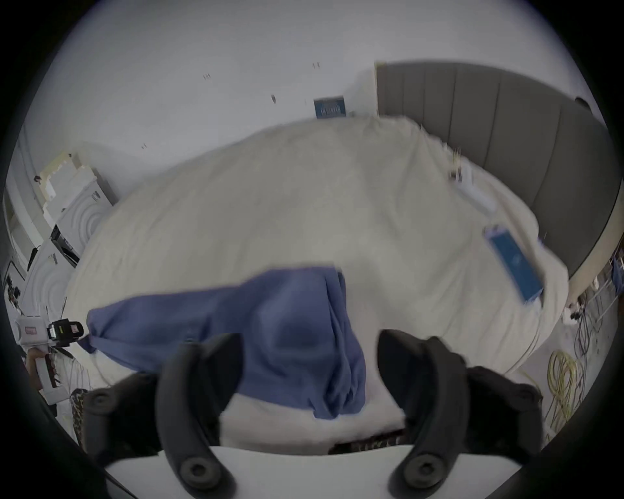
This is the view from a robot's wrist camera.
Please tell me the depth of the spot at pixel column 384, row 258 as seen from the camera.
about 253 mm
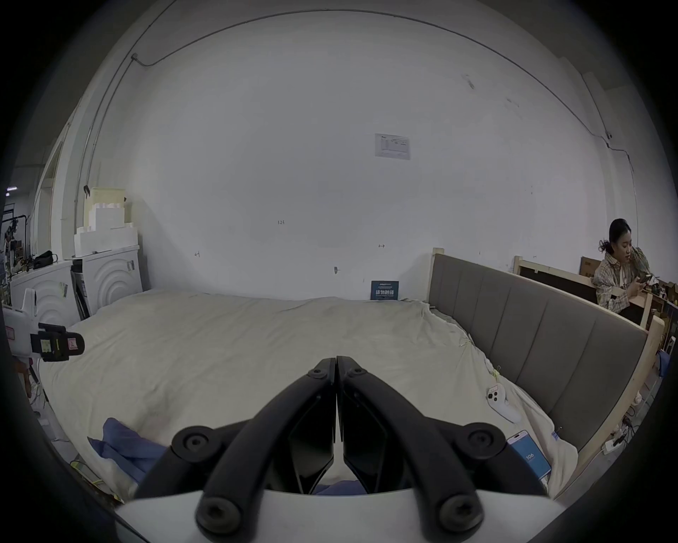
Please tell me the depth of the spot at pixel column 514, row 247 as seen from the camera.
about 1181 mm
